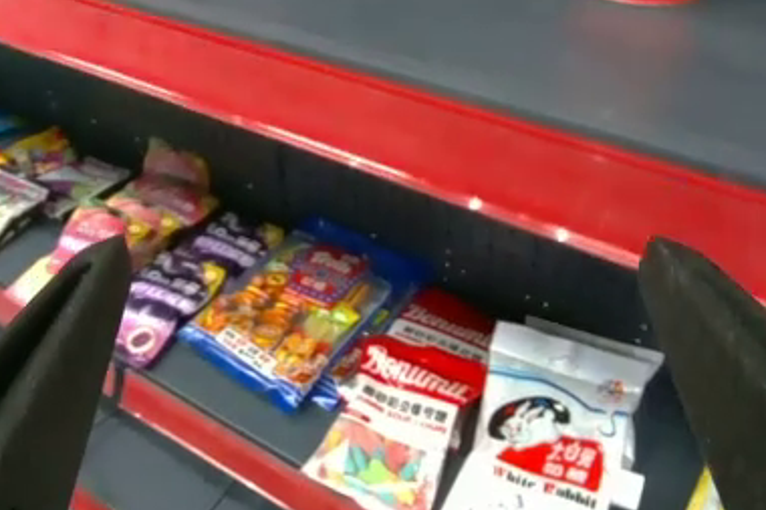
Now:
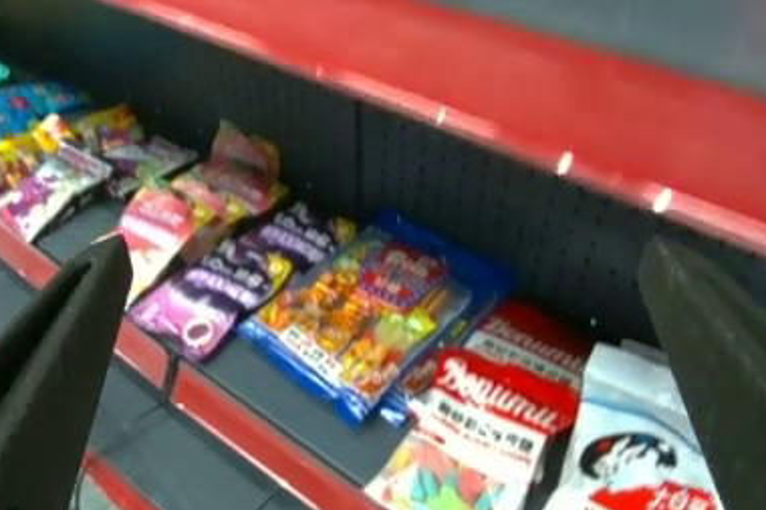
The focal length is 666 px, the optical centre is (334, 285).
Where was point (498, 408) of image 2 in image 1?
[416, 385]
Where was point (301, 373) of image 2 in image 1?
[238, 370]
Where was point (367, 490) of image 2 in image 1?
[305, 470]
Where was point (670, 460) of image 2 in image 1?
[564, 418]
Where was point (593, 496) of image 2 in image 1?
[501, 455]
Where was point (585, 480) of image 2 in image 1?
[493, 442]
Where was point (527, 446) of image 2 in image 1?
[441, 417]
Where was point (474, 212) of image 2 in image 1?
[389, 211]
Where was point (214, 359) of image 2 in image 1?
[157, 364]
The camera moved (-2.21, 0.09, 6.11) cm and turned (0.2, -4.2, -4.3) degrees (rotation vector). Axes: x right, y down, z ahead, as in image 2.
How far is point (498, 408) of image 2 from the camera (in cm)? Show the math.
In image 1: (416, 385)
Lens distortion: small
Without the rotation = (416, 385) rotated by (-0.2, 4.2, 4.3) degrees = (458, 396)
Parallax in x = 458 - 498 = -40 px
Pixels from centre = 458 - 334 = 124 px
Depth = (focal length × move right - pixels from centre × move ahead) / parallax = (666 × (-2.21) - 124 × 6.11) / (-40) = (-1471.86 - 757.64) / (-40) = -2229.5 / (-40) = 55.7 cm
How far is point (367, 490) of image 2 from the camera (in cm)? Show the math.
In image 1: (305, 470)
Lens distortion: small
Without the rotation = (305, 470) rotated by (-0.2, 4.2, 4.3) degrees = (340, 471)
Parallax in x = 340 - 367 = -27 px
Pixels from centre = 340 - 334 = 6 px
Depth = (focal length × move right - pixels from centre × move ahead) / parallax = (666 × (-2.21) - 6 × 6.11) / (-27) = (-1471.86 - 36.66) / (-27) = -1508.52 / (-27) = 55.9 cm
